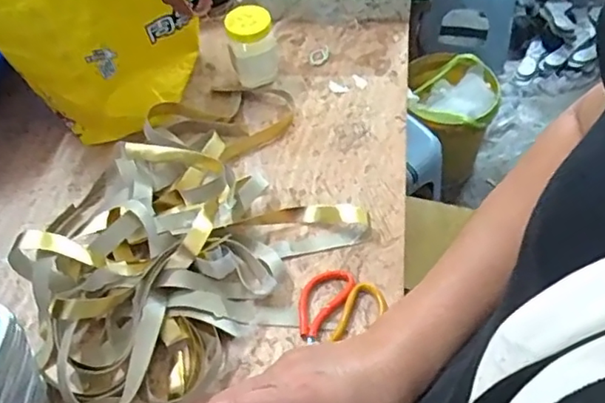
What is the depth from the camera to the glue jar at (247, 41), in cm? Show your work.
Opposite edges: (242, 5), (261, 87)
Physical size across the line of sight ≈ 13.6 cm
Size in pixels = √((261 - 242)² + (87 - 5)²) = 84 px
Focal length ≈ 570 px
Depth = focal length × physical size / size in pixels = 570 × 13.6 / 84 = 92.3 cm
